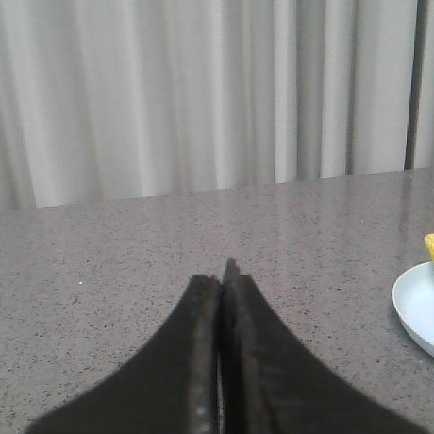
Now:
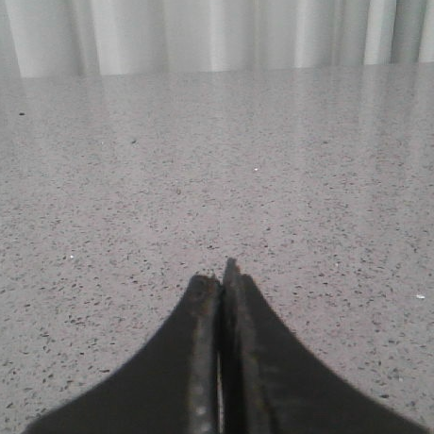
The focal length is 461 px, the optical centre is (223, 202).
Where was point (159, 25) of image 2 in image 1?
[92, 160]
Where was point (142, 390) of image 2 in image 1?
on the gripper
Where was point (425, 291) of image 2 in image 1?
out of view
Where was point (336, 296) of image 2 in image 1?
out of view
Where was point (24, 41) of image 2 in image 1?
out of view
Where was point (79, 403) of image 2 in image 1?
on the gripper
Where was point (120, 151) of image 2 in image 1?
[64, 315]
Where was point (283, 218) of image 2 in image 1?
hidden
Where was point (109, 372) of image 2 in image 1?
out of view
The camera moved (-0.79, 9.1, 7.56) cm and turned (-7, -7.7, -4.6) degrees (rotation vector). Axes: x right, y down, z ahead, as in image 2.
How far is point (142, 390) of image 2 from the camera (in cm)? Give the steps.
Match in image 1: it moves with the camera, so can't triangulate
Depth ≈ 6.7 cm
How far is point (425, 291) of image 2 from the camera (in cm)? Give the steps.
Match in image 1: out of view, so can't triangulate
Depth ≈ 23.1 cm
